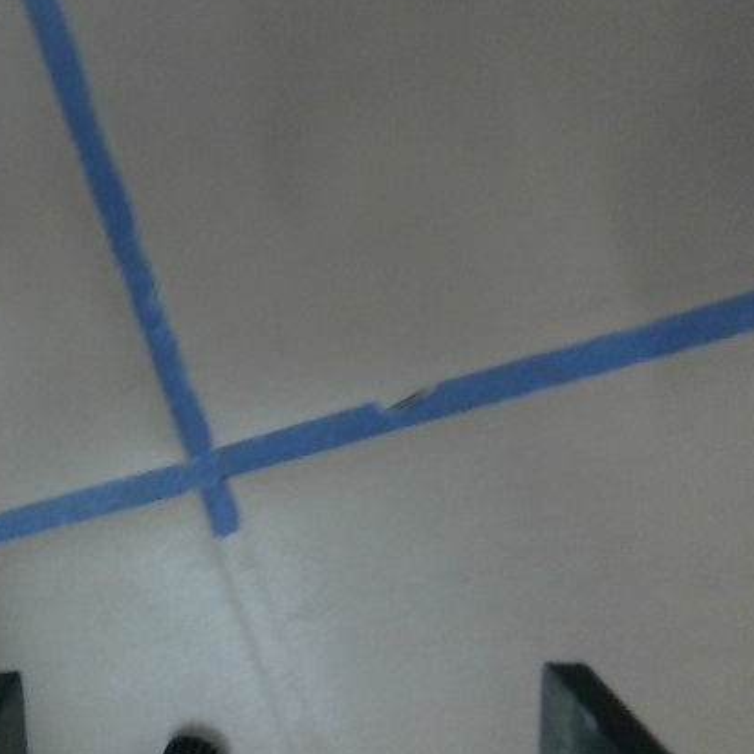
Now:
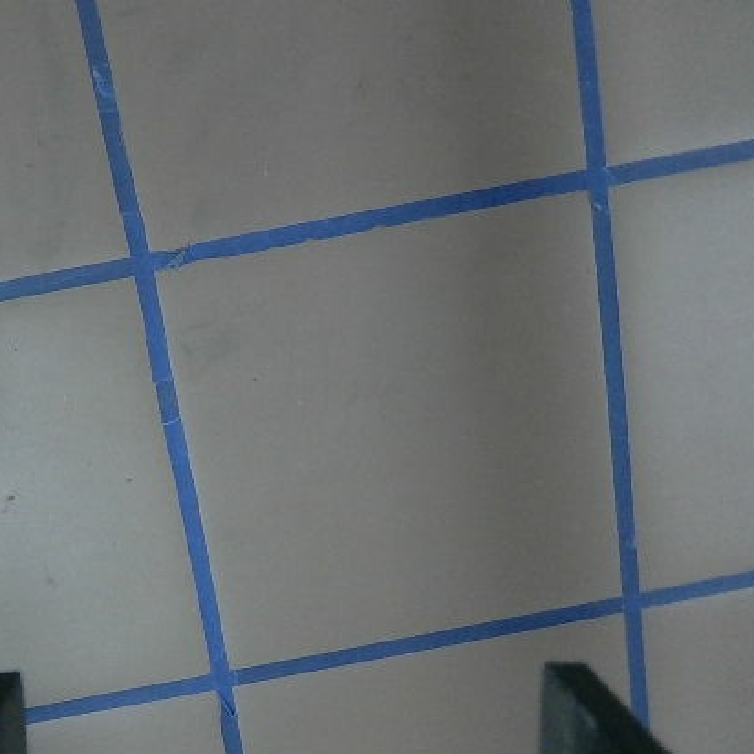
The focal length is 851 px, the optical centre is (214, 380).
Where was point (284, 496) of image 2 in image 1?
out of view
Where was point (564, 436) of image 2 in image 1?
out of view
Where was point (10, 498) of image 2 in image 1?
out of view
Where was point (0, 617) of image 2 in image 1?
out of view
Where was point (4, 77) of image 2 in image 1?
out of view
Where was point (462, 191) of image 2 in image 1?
out of view
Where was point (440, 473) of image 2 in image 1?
out of view
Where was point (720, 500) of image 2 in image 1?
out of view
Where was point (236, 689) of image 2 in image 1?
out of view
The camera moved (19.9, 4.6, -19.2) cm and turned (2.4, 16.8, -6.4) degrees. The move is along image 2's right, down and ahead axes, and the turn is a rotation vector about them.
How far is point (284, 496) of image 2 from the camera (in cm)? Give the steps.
In image 1: out of view, so can't triangulate
Depth: about 46.8 cm
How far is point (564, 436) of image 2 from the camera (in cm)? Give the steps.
In image 1: out of view, so can't triangulate
Depth: about 46.7 cm
